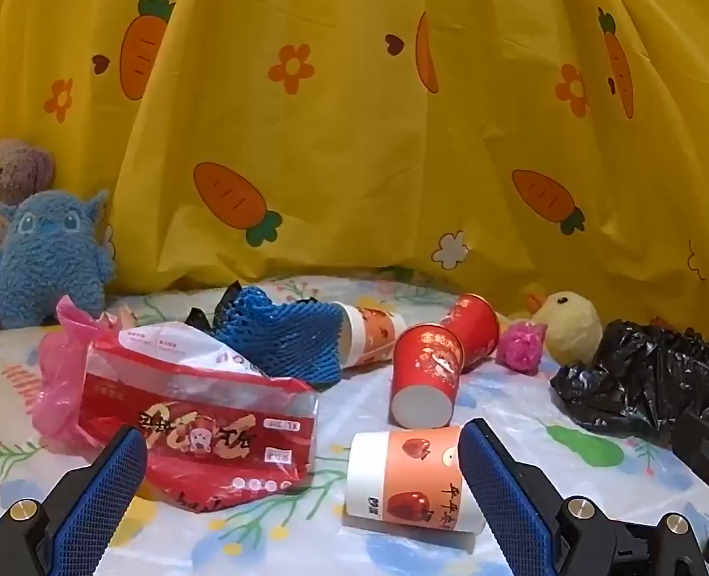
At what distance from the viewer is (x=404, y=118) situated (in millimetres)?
522

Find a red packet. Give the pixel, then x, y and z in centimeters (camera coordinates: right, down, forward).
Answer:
(204, 420), at (-9.3, 8.2, 22.7)

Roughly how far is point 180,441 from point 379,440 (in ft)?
0.403

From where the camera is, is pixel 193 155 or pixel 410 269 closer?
pixel 193 155

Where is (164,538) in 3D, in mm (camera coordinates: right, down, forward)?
(-105, 143, 175)

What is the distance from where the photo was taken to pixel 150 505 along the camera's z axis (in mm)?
198

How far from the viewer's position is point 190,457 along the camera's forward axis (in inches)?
8.47

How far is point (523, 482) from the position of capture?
0.079 metres

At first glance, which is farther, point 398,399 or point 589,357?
point 589,357

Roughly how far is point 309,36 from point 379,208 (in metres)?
0.286

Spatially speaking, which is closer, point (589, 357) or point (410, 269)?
point (589, 357)

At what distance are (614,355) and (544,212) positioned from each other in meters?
0.399

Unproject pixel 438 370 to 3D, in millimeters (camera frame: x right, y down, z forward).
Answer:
(69, 66, 316)

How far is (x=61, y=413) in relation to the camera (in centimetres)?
20.8

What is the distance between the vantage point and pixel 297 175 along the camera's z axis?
1.920 ft

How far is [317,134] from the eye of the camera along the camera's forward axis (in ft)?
1.809

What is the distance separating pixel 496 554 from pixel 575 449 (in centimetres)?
15.4

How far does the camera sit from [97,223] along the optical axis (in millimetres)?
495
